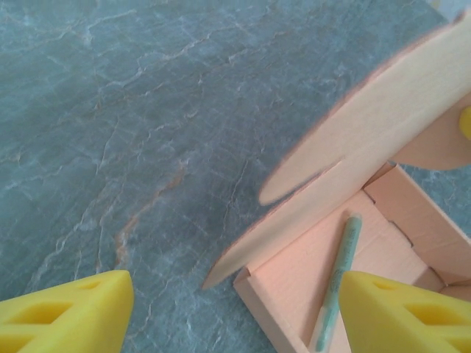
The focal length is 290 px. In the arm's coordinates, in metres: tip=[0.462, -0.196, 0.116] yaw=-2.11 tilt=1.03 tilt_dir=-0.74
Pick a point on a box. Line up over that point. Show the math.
Box: at (430, 244)
Going straight down, the gripper lands at: (188, 316)
Error right in the picture ≈ 0.184 m
Error up in the picture ≈ 0.052 m
Picture right, in the arm's axes = (cos(yaw), sin(yaw)) = (cos(-2.11), sin(-2.11)) = (-0.513, -0.858)
Picture up, in the arm's axes = (-sin(yaw), cos(yaw)) = (0.858, -0.513)
Move = error right × picture right + error up × picture up = 0.184 × (-0.513, -0.858) + 0.052 × (0.858, -0.513) = (-0.050, -0.185) m
Goal = tip + move = (0.462, -0.196) + (-0.050, -0.185) = (0.412, -0.381) m
Length of the move = √((-0.050)² + (-0.185)²) = 0.192 m
Already lined up (within 0.02 m)? 0.192 ≥ 0.02, so no
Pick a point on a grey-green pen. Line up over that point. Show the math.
Grey-green pen: at (326, 321)
Going straight down, the gripper lands at: (188, 316)
Error right in the picture ≈ 0.092 m
Error up in the picture ≈ -0.002 m
Picture right, in the arm's axes = (cos(yaw), sin(yaw)) = (cos(-2.11), sin(-2.11)) = (-0.513, -0.858)
Picture up, in the arm's axes = (-sin(yaw), cos(yaw)) = (0.858, -0.513)
Move = error right × picture right + error up × picture up = 0.092 × (-0.513, -0.858) + (-0.002) × (0.858, -0.513) = (-0.049, -0.078) m
Goal = tip + move = (0.462, -0.196) + (-0.049, -0.078) = (0.413, -0.274) m
Length of the move = √((-0.049)² + (-0.078)²) = 0.092 m
Already lined up (within 0.02 m)? 0.092 ≥ 0.02, so no
